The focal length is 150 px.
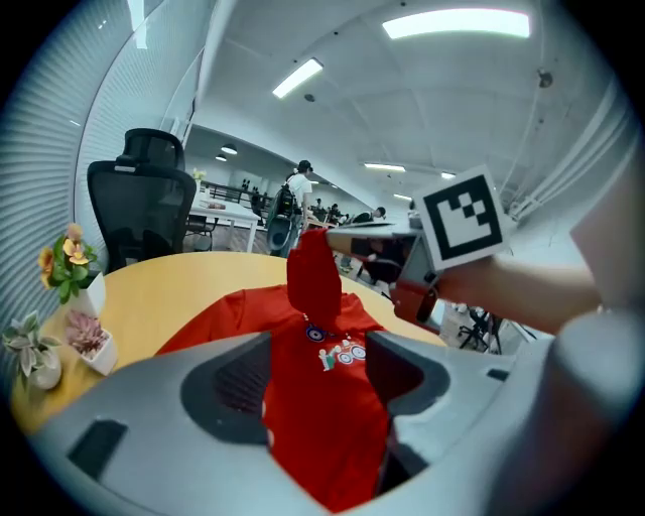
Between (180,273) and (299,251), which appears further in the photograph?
(180,273)

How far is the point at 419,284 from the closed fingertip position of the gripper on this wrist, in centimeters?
8.5

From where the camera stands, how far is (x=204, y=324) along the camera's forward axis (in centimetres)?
22.0

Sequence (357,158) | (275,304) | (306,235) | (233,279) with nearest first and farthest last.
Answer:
(306,235)
(275,304)
(233,279)
(357,158)

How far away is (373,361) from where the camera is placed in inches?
2.99

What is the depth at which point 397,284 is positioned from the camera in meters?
0.14

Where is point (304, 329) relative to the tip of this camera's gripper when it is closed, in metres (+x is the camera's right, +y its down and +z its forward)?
(-0.039, 0.098, 0.193)

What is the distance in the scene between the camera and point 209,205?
119.0cm

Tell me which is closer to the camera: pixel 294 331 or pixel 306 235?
pixel 306 235

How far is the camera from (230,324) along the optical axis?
0.768ft

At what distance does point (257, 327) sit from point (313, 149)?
480.9 cm

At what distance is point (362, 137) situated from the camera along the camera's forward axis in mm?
3595

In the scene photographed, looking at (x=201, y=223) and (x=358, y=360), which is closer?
(x=358, y=360)

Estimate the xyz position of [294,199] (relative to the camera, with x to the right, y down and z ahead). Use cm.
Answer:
(-31.9, -75.1, 185.3)

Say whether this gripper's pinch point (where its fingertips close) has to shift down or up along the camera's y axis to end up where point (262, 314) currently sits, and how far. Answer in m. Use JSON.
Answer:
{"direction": "down", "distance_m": 0.068}

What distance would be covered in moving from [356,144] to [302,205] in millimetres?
3734

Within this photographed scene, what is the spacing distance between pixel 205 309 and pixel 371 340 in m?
0.31

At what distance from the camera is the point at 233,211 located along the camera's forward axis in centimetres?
143.1

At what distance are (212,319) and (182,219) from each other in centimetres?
49.7

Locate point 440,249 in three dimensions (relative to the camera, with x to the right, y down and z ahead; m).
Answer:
(0.092, -0.006, 0.098)

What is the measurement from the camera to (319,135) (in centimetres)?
364.1

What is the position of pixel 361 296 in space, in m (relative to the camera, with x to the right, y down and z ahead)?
(0.160, 0.151, 0.564)

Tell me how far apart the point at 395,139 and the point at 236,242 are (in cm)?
456.0

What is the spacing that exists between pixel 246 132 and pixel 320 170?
7.829 feet

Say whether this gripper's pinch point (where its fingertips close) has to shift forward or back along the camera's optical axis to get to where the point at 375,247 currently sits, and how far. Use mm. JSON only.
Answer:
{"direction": "forward", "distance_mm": 39}

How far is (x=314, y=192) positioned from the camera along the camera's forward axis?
17.085 ft

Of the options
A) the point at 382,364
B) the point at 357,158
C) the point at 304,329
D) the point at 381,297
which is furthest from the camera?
the point at 357,158
